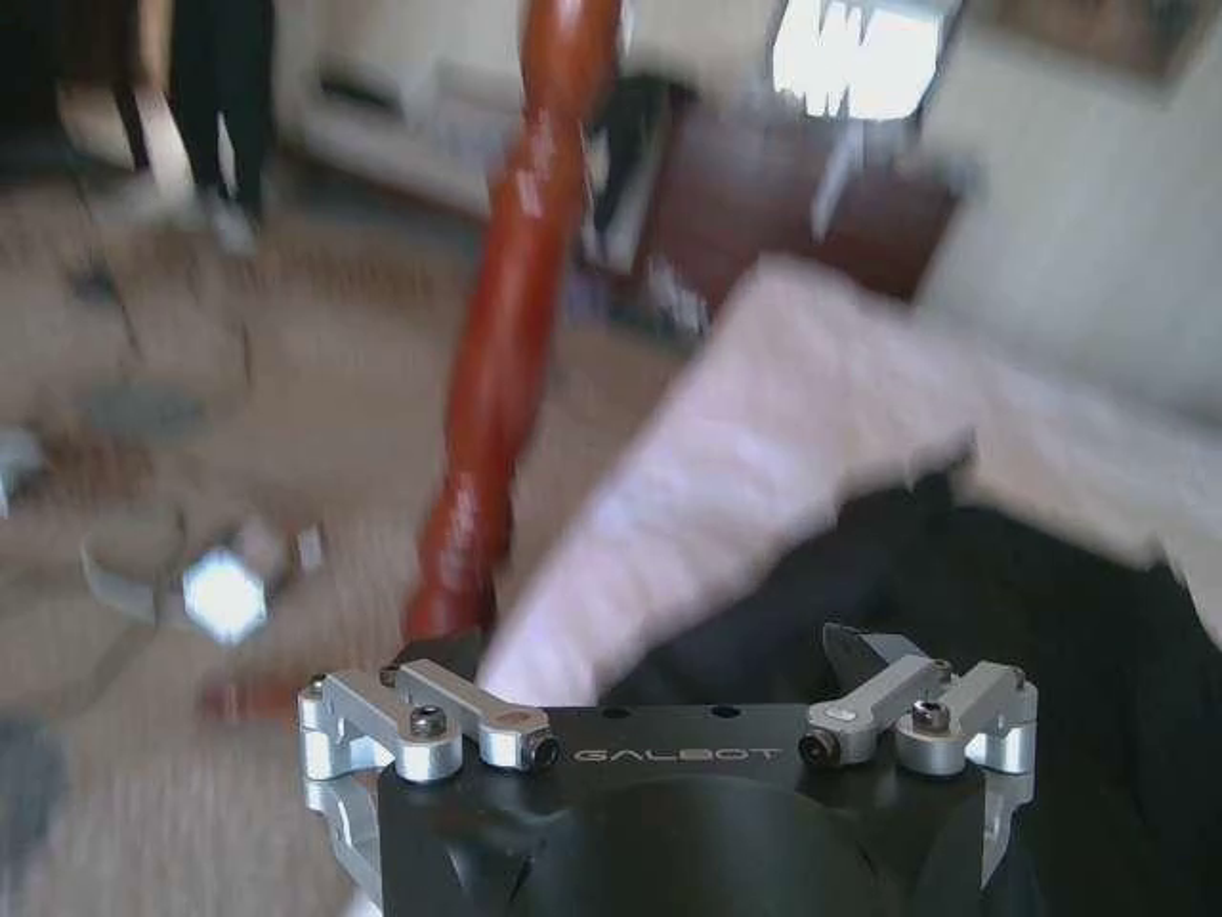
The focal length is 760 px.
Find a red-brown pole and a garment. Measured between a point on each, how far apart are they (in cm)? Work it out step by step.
Red-brown pole: at (569, 33), depth ≈ 56.2 cm
Garment: at (222, 42), depth ≈ 285.4 cm
Offset in the image plane ≈ 196.4 cm
Depth offset = 285.4 - 56.2 = 229.2 cm
Straight-line distance = sqrt(offset in the image plane^2 + depth offset^2) = sqrt(196.4^2 + 229.2^2) = 301.8 cm
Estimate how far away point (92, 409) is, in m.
1.598
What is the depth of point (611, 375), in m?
2.618
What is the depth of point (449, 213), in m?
3.094
